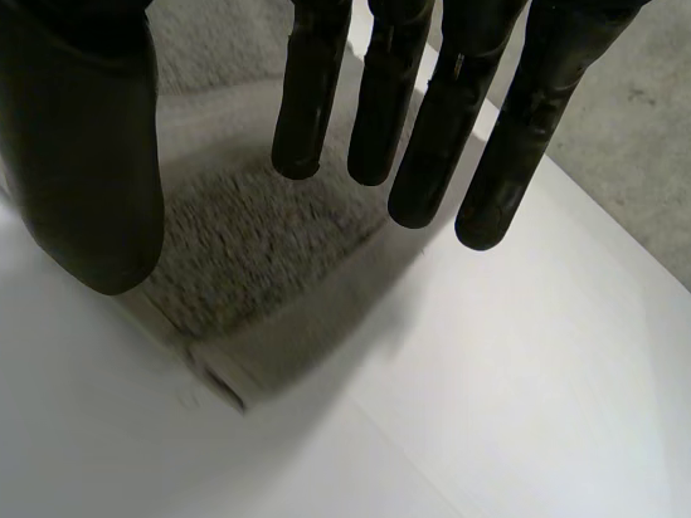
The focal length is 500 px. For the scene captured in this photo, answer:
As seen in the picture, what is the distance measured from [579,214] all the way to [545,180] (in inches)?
1.78

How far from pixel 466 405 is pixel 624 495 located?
89 mm

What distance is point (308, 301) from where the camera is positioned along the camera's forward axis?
160mm

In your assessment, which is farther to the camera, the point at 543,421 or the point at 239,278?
the point at 543,421

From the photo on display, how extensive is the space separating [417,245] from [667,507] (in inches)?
6.23

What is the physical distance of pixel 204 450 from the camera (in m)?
0.106

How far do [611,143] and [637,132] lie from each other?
0.027 metres

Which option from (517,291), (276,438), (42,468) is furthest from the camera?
(517,291)

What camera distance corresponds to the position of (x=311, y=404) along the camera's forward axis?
0.133 m

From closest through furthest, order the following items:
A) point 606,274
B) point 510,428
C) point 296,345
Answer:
point 296,345 < point 510,428 < point 606,274

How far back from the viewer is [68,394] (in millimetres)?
96

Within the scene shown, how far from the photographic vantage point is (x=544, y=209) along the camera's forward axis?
0.405 m

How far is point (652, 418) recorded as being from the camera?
272mm

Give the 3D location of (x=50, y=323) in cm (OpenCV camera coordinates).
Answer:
(-6.3, 1.4, 10.3)

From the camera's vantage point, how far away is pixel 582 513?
179mm

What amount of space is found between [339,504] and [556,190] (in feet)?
1.450

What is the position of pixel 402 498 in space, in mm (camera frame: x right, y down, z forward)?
(15, 64, 132)

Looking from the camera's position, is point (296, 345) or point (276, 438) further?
point (296, 345)

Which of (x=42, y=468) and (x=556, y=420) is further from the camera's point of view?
(x=556, y=420)

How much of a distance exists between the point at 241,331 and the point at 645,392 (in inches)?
10.15

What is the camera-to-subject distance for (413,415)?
15.6cm

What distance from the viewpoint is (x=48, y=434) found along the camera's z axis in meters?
0.089

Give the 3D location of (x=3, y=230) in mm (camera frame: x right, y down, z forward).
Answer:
(-78, -7, 109)
